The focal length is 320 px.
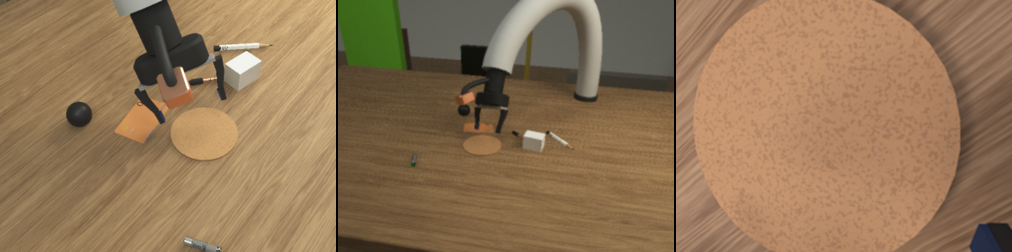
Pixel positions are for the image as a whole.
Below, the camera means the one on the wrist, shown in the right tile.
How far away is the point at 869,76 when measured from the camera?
108 mm

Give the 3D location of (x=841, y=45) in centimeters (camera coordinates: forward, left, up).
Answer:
(10.9, 0.1, 2.7)

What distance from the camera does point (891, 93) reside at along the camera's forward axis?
108 millimetres

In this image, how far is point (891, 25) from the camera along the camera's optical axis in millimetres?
105

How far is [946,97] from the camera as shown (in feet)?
0.342

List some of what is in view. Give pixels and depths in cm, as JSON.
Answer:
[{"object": "coaster", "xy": [827, 127], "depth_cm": 11.4}]

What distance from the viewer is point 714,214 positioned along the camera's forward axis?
0.441 feet

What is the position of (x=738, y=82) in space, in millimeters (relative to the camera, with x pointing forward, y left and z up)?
(119, 40, 16)

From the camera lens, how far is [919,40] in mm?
104

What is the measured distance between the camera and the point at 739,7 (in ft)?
0.393

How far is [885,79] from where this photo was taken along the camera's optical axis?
107mm
